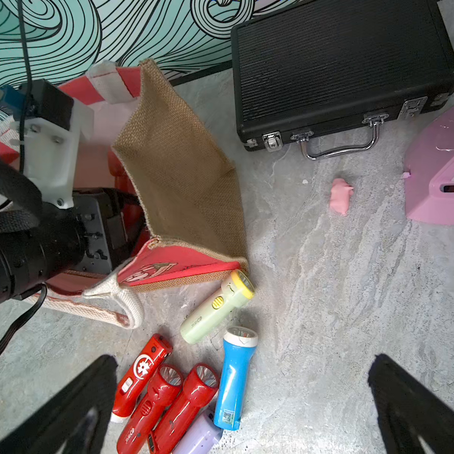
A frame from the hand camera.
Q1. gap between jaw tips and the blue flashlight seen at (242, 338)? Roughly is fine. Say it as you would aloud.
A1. twenty-six centimetres

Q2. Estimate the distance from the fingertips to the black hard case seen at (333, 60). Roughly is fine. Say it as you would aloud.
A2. forty-two centimetres

